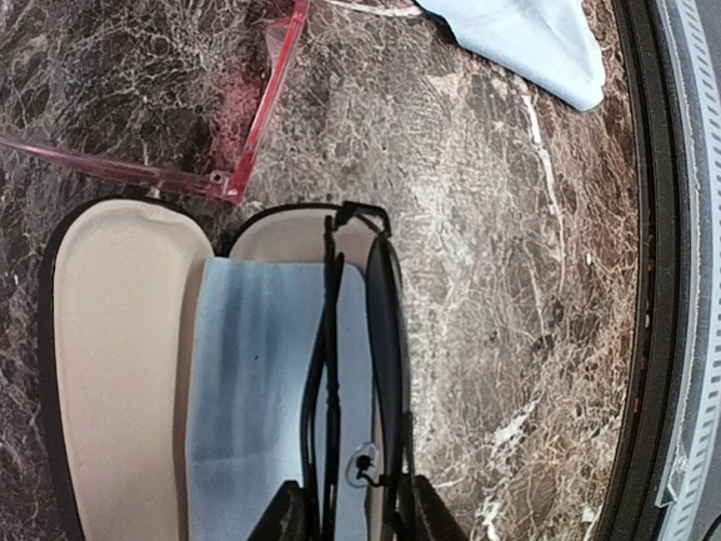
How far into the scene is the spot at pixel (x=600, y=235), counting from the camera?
approx. 0.194 metres
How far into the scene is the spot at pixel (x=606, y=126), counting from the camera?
approx. 0.199 metres
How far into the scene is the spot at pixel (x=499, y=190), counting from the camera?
approx. 0.177 metres
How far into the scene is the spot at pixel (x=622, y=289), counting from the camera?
approx. 0.198 metres
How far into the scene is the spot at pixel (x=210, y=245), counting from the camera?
approx. 0.131 metres
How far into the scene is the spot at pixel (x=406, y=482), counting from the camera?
approx. 0.087 metres
